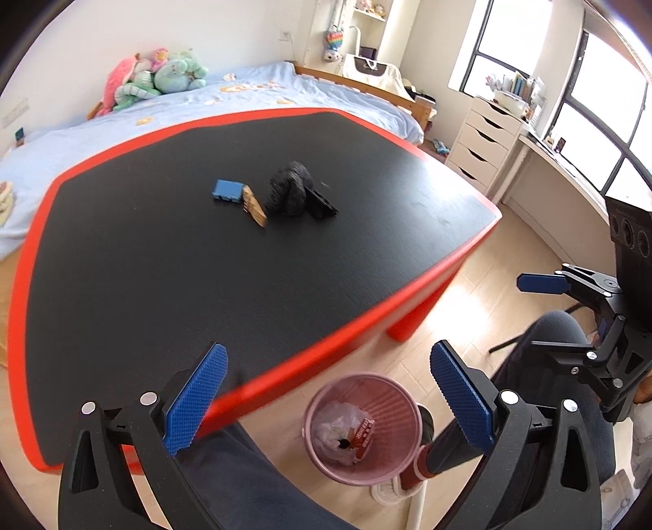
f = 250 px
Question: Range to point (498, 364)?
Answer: approx. 0.705 meters

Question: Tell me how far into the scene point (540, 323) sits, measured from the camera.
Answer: approx. 0.283 meters

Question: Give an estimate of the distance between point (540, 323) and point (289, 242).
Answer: approx. 0.384 meters

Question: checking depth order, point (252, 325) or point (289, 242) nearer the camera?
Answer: point (252, 325)

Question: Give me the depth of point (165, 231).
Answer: approx. 0.201 meters

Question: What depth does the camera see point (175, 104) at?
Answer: approx. 0.679 meters

